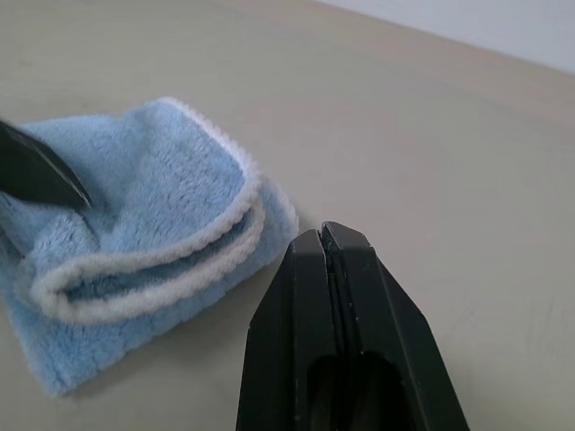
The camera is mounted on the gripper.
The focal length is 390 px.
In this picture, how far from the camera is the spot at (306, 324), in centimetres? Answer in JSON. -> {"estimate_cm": 6.1}
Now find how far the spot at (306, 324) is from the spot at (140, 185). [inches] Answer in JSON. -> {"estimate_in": 5.0}
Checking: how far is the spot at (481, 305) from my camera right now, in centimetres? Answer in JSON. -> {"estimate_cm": 18.3}
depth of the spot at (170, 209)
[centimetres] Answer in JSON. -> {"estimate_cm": 15.2}
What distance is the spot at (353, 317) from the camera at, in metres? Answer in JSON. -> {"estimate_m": 0.062}
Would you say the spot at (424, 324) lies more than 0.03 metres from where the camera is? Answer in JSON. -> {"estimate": true}
